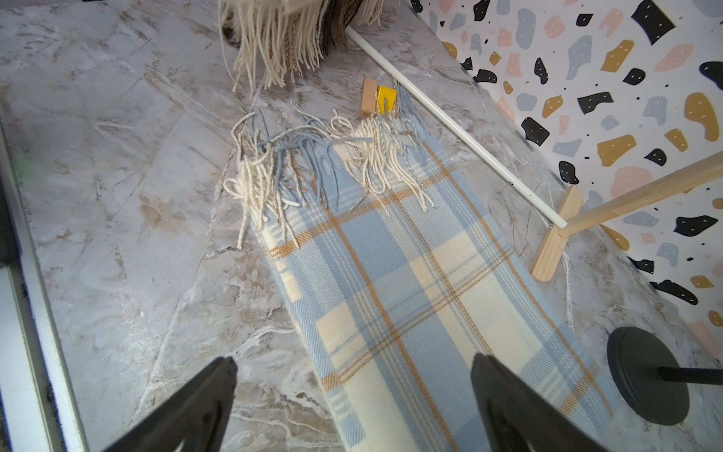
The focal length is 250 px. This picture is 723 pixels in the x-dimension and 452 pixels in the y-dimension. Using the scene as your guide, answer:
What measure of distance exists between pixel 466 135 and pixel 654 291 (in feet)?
1.378

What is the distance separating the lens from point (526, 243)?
1.312 ft

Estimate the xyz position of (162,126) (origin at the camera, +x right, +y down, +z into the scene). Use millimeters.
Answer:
(-254, -120, 334)

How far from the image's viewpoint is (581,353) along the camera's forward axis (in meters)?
0.323

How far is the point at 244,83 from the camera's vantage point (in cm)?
39.3

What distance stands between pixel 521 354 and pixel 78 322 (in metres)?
0.474

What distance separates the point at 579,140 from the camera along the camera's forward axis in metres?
0.467

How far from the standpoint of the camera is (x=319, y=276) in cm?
29.0

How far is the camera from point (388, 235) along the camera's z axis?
0.330 m

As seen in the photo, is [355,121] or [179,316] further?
[355,121]

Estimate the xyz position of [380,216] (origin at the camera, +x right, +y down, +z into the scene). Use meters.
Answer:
(0.033, -0.010, 0.338)

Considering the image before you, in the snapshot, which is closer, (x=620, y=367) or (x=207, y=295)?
(x=207, y=295)

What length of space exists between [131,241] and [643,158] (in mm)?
730

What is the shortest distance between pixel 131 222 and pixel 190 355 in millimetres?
154

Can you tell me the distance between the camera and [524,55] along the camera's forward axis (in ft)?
1.585

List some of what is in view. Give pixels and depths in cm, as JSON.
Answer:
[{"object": "pale blue plaid scarf", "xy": [411, 275], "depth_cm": 31.6}]

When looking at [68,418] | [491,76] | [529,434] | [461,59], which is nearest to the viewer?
[529,434]

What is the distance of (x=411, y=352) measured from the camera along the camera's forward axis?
28.2 cm
